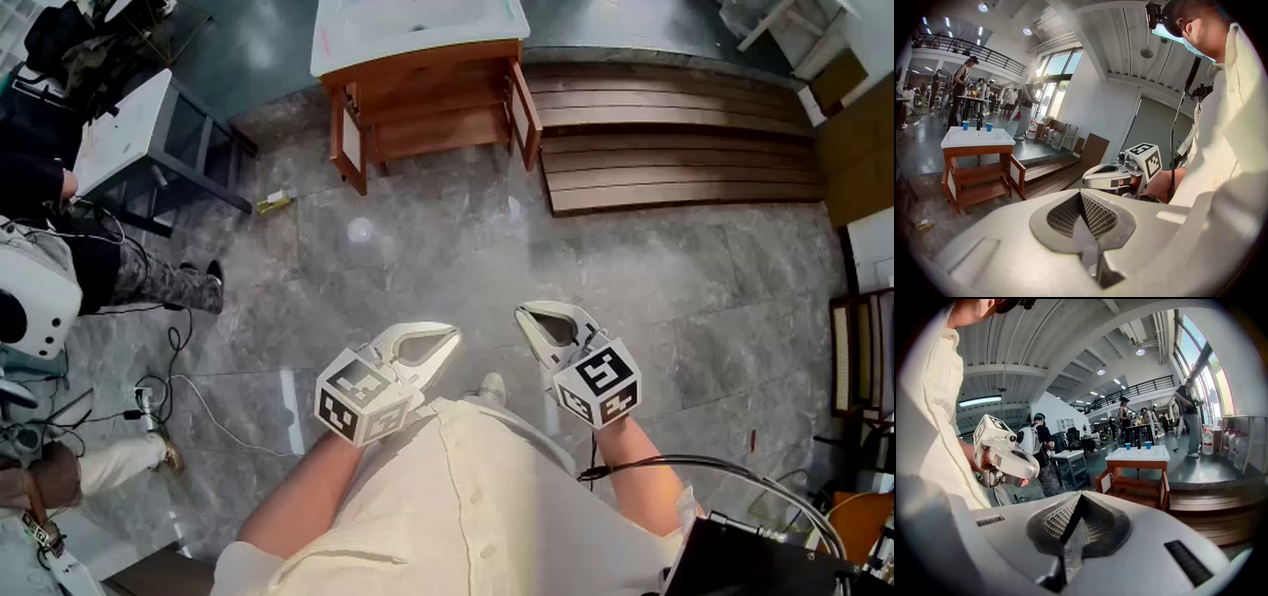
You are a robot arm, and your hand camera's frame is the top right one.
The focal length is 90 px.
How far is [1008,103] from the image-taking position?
13.454 ft

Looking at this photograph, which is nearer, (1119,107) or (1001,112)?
(1119,107)

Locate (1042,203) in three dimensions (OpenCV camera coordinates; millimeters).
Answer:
(-34, 52, 68)

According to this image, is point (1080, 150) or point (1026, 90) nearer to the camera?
point (1026, 90)

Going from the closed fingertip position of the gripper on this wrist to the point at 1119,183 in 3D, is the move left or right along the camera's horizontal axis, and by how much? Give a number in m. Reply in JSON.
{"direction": "right", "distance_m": 0.075}

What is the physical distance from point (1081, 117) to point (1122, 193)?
2.62m

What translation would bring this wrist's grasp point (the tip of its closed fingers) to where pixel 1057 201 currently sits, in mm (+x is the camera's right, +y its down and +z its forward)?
(-29, -1, -36)

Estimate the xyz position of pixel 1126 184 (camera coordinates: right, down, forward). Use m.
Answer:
(0.104, 0.084, 0.173)

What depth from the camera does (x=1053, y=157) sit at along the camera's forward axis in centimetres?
198.7

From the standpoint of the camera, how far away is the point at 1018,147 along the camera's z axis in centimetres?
160.9

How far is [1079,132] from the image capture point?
2.65m

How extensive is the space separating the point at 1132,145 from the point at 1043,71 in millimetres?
5584

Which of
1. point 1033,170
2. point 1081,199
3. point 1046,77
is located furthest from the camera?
point 1046,77

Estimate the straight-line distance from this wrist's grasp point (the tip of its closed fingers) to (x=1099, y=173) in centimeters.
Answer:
8.8

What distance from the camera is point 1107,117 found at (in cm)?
227.1

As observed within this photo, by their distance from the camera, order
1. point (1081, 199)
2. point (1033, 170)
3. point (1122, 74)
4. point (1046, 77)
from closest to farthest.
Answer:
point (1081, 199), point (1033, 170), point (1122, 74), point (1046, 77)

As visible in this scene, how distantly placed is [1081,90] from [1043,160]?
242.2 cm

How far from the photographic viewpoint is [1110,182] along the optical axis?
0.562ft

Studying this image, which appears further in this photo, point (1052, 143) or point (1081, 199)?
point (1052, 143)

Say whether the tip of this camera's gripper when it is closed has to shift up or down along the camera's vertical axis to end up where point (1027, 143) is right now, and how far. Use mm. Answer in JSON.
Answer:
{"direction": "up", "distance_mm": 113}

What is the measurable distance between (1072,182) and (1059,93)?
357.0 centimetres

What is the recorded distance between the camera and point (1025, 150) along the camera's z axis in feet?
5.36

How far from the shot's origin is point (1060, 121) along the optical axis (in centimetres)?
264.3

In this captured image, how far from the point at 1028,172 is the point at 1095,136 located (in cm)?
186.8

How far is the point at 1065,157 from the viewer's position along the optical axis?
2295 millimetres

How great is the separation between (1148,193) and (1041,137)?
2.97m

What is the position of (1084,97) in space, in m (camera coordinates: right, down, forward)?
(0.137, -1.528, 2.526)
